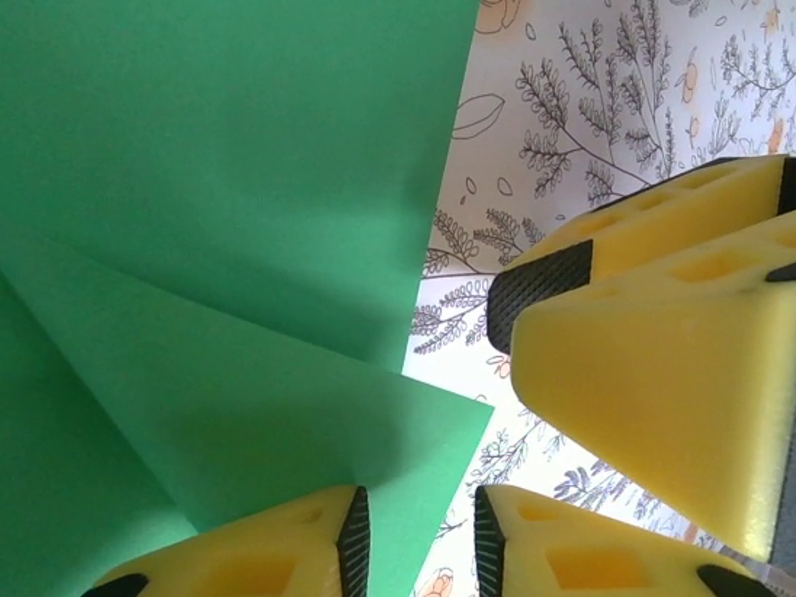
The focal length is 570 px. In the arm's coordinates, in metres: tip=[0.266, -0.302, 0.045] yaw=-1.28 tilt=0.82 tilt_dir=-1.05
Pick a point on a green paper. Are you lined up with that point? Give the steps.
Green paper: at (224, 122)
Where the gripper would land, going straight down: (369, 477)
Offset right in the picture ~ -0.013 m
Offset up in the picture ~ 0.062 m
Picture right, in the arm's axes = (cos(yaw), sin(yaw)) = (cos(-1.28), sin(-1.28)) = (0.287, -0.958)
Picture up, in the arm's axes = (-sin(yaw), cos(yaw)) = (0.958, 0.287)
Move = offset right * picture right + offset up * picture up = -0.013 * (0.287, -0.958) + 0.062 * (0.958, 0.287) = (0.056, 0.030) m
Target = tip + move = (0.266, -0.302) + (0.056, 0.030) = (0.322, -0.272) m
Length of the move = sqrt(0.056**2 + 0.030**2) = 0.064 m
Lined up (within 0.02 m)? 0.064 >= 0.02, so no
